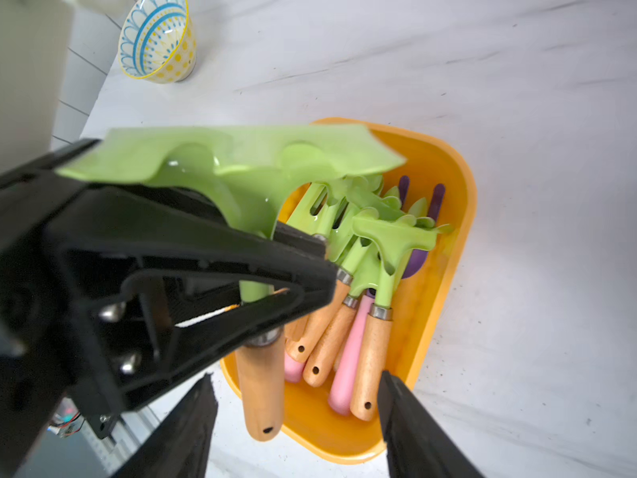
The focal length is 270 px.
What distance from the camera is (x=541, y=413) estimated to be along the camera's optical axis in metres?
0.225

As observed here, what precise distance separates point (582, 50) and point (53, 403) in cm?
39.6

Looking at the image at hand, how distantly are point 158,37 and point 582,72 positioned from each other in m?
0.511

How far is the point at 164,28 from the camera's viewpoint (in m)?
0.383

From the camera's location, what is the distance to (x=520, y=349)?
0.234m

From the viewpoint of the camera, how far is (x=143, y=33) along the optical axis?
37.8cm

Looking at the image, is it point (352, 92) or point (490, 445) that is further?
point (352, 92)

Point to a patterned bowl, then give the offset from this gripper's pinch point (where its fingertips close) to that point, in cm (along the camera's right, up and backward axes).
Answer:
(156, 41), offset (-24.0, 32.8, -29.2)

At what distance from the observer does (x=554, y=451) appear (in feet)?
0.722

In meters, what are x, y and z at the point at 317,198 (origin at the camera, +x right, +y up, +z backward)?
(-0.002, 0.038, -0.268)

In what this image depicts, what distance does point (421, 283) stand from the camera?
0.256 m

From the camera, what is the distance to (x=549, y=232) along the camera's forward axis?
23.8cm

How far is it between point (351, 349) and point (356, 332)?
0.049 ft

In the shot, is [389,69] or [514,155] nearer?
[514,155]

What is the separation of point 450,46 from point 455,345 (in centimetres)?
27.4

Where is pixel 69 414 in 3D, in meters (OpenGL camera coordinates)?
(-0.355, -0.233, -0.355)

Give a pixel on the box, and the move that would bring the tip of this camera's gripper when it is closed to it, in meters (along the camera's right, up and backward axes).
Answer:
[460,232], offset (0.107, 0.055, -0.105)

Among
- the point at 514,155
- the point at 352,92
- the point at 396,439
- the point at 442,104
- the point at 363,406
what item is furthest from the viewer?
the point at 352,92

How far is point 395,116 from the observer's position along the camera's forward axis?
29.0cm

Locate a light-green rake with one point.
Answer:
(240, 166)
